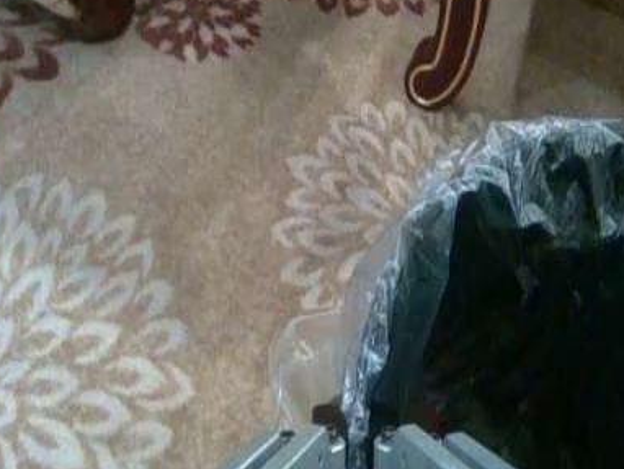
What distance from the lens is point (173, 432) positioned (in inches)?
21.22

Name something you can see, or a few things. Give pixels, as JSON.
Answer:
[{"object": "bin", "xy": [611, 337]}]

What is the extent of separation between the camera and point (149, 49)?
826mm

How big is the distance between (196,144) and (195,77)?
11.0 centimetres

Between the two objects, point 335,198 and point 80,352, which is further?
point 335,198

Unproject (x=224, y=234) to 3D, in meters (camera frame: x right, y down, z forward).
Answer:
(-0.110, -0.001, 0.672)

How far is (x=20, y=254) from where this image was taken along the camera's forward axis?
619 mm

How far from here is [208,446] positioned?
53.6 centimetres

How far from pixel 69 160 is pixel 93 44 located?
18.8 cm

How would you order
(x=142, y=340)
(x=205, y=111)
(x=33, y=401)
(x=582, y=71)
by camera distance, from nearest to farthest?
1. (x=33, y=401)
2. (x=142, y=340)
3. (x=205, y=111)
4. (x=582, y=71)

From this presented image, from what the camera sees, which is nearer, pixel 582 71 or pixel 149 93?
pixel 149 93

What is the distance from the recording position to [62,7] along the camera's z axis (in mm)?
741

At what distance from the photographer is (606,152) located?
220mm

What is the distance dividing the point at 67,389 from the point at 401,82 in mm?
596

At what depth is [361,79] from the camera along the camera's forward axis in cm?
85.5

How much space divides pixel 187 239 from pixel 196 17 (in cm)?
35.3

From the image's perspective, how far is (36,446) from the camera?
51.5 cm

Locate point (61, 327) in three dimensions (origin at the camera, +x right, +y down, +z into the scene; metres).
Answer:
(-0.274, 0.076, 0.580)
